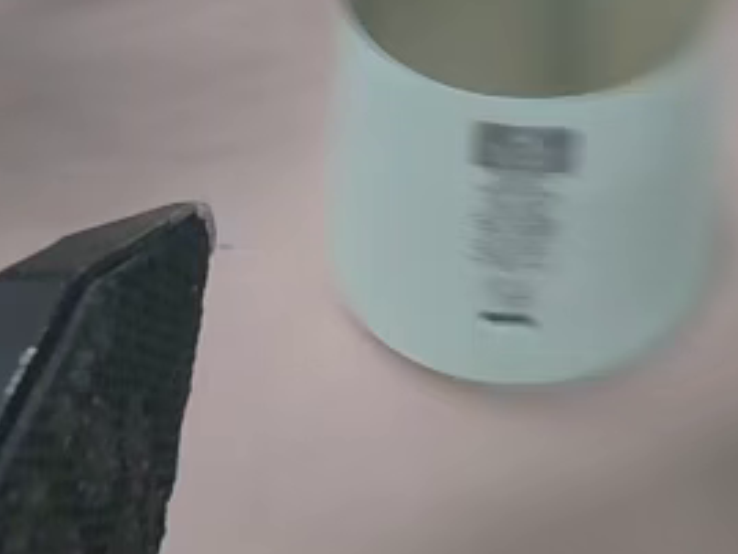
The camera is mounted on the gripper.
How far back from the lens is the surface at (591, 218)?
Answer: 7.0 in
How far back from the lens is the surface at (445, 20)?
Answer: 6.3 in
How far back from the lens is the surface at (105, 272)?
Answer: 3.1 in
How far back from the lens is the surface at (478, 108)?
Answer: 6.6 in
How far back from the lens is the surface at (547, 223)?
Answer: 7.0 in
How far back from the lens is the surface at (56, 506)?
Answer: 2.8 in
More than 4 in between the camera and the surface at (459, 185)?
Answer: yes
